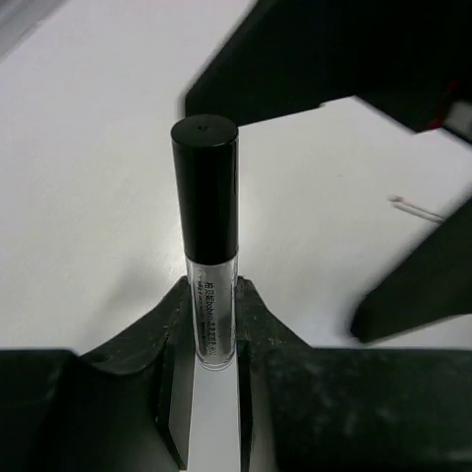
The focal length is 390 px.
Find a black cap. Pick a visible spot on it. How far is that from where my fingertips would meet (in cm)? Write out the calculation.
Where the fingertips would meet: pixel (218, 284), depth ≈ 14.9 cm
Black cap: pixel (205, 138), depth ≈ 8.1 cm
Forward = object depth - fingertip depth = 8.1 - 14.9 = -6.8 cm
Right of the fingertips ≈ 0.0 cm
Down from the fingertips ≈ -3.9 cm
Straight-line distance = √(forward² + right² + down²) = √((-6.8)² + 0.0² + (-3.9)²) = 7.8 cm
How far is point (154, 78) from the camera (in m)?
0.47
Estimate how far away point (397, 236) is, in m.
0.50
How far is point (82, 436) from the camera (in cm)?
4.4
